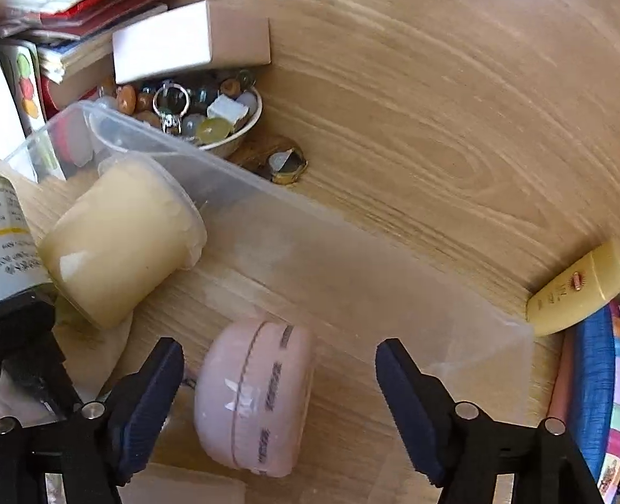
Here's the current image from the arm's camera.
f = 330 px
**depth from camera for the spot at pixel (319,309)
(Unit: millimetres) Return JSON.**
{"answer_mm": 175}

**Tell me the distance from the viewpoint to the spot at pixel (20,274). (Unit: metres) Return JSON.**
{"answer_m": 0.073}

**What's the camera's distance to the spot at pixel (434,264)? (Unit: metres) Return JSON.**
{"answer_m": 0.234}

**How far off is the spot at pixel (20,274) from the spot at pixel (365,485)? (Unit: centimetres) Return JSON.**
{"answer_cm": 17.9}

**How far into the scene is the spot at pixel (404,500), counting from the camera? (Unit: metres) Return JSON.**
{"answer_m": 0.138}

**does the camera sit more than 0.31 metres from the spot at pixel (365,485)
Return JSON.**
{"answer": false}

